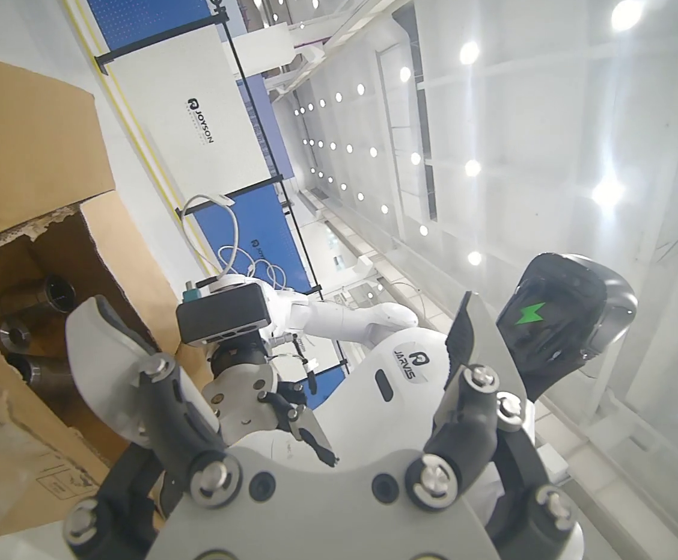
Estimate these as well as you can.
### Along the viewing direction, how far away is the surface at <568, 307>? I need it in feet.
1.5 feet

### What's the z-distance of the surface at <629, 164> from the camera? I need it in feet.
11.7 feet

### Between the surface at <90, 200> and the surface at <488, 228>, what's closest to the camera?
The surface at <90, 200>

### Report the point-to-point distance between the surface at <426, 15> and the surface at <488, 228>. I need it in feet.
12.7 feet

